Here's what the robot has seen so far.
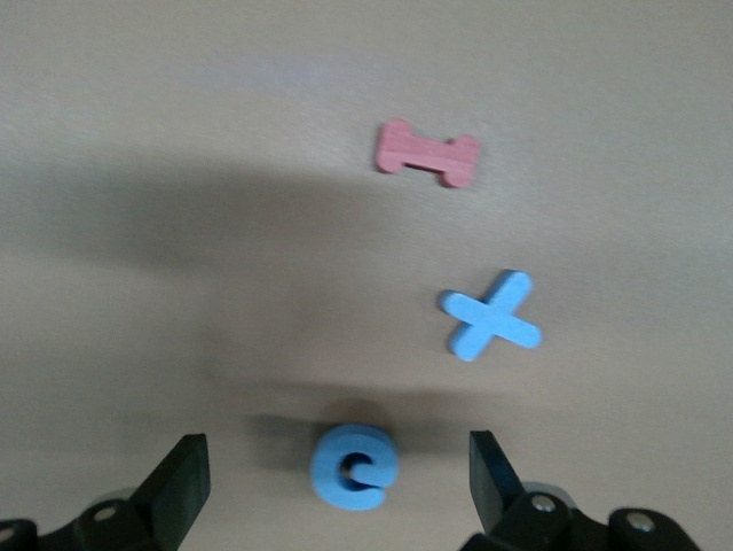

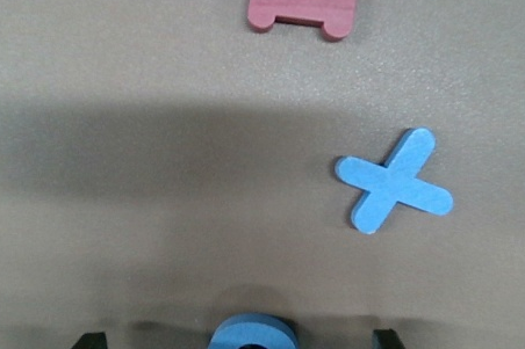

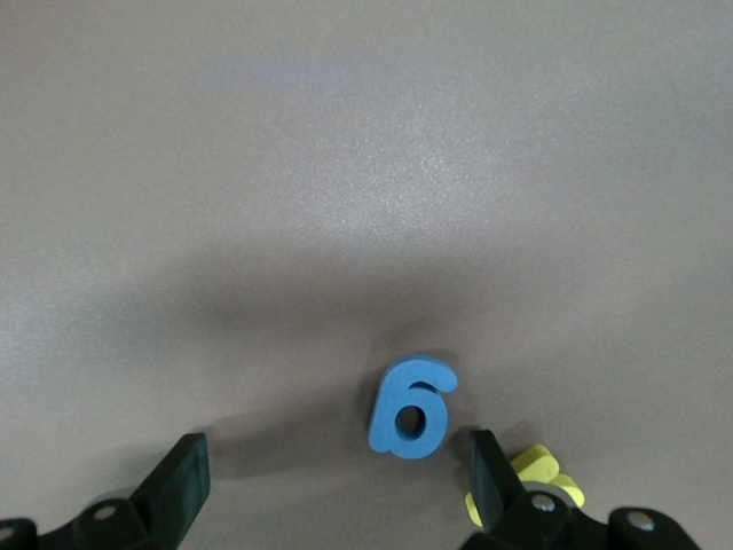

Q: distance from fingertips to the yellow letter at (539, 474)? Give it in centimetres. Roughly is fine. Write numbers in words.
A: Seven centimetres.
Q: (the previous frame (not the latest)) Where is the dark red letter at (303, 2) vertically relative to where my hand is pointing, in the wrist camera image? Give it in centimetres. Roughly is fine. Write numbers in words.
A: Up: eleven centimetres.
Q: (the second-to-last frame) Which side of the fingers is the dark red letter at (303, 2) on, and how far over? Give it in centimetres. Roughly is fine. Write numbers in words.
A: Right: two centimetres.
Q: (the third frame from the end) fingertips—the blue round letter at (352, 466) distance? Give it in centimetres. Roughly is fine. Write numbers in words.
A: One centimetre.
